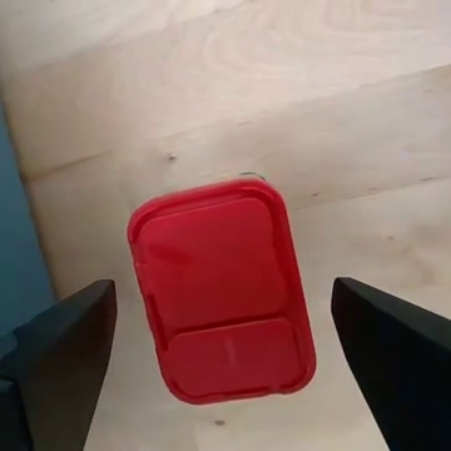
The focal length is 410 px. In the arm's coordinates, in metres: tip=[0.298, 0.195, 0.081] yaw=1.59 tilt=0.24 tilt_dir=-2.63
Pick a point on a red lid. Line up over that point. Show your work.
Red lid: at (209, 237)
Going straight down, the gripper lands at: (220, 284)
Error right in the picture ≈ -0.004 m
Error up in the picture ≈ 0.015 m
Picture right, in the arm's axes = (cos(yaw), sin(yaw)) = (cos(1.59), sin(1.59)) = (-0.019, 1.000)
Picture up, in the arm's axes = (-sin(yaw), cos(yaw)) = (-1.000, -0.019)
Move = error right × picture right + error up × picture up = -0.004 × (-0.019, 1.000) + 0.015 × (-1.000, -0.019) = (-0.015, -0.004) m
Target = tip + move = (0.298, 0.195) + (-0.015, -0.004) = (0.283, 0.191) m
Distance to move = √((-0.015)² + (-0.004)²) = 0.016 m
Already lined up (within 0.02 m)? 0.016 < 0.02, so yes
